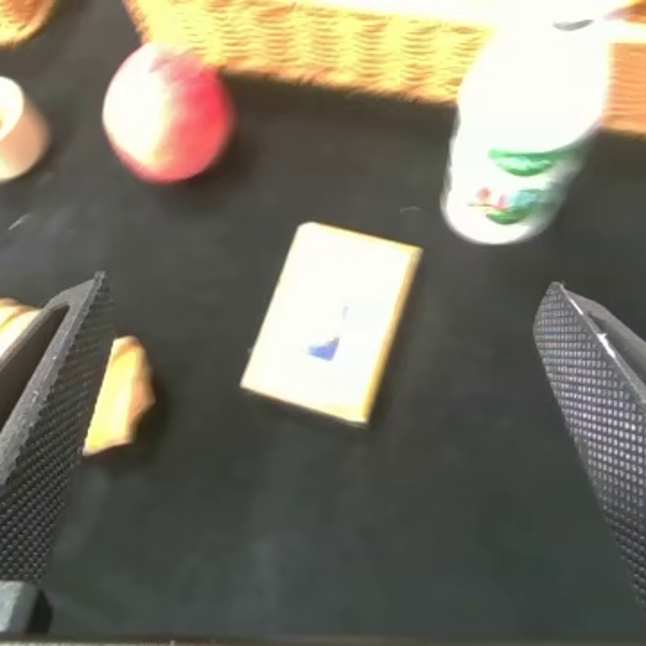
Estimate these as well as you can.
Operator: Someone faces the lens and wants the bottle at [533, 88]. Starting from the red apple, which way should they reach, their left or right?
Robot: Left
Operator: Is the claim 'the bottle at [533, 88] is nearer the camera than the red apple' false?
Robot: No
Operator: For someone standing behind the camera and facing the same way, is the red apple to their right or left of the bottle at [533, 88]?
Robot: Left
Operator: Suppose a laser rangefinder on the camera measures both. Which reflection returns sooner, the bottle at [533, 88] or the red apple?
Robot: The bottle
